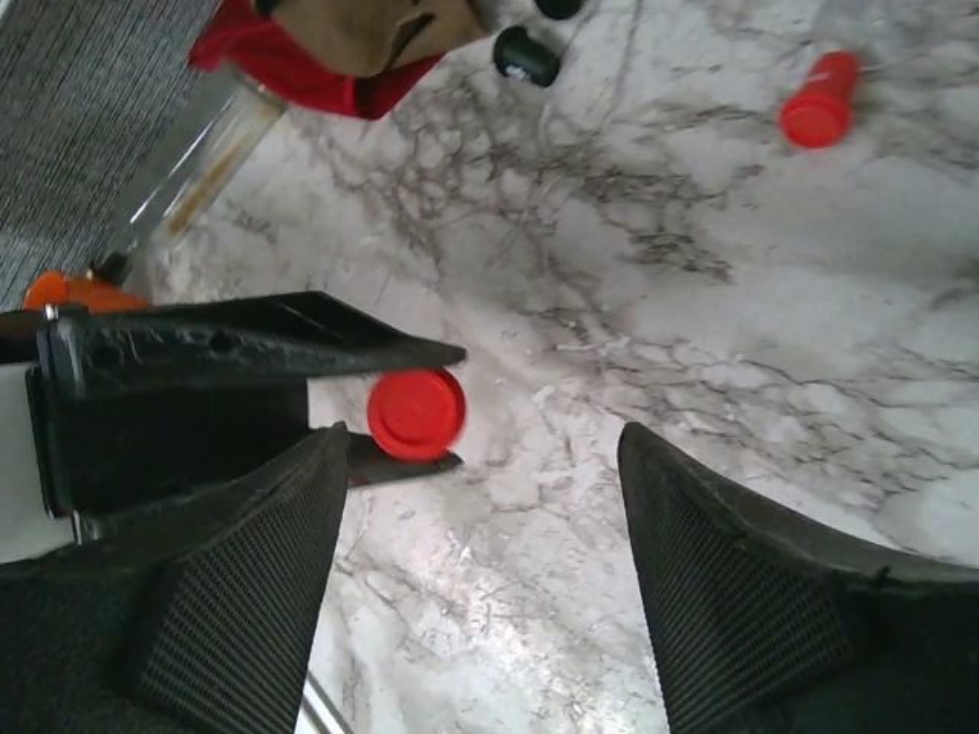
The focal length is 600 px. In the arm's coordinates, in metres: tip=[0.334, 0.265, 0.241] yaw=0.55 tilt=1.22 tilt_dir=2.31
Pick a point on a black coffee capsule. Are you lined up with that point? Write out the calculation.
Black coffee capsule: at (525, 60)
Going straight down, the gripper lands at: (667, 506)
Error right in the picture ≈ -0.061 m
Error up in the picture ≈ 0.304 m
Picture right, in the arm's axes = (cos(yaw), sin(yaw)) = (cos(0.55), sin(0.55)) = (0.853, 0.523)
Picture up, in the arm's axes = (-sin(yaw), cos(yaw)) = (-0.523, 0.853)
Move = error right · picture right + error up · picture up = -0.061 · (0.853, 0.523) + 0.304 · (-0.523, 0.853) = (-0.211, 0.227) m
Target = tip + move = (0.334, 0.265) + (-0.211, 0.227) = (0.123, 0.492) m
Distance to move = √((-0.211)² + 0.227²) = 0.310 m
Lined up (within 0.02 m)? 0.310 ≥ 0.02, so no
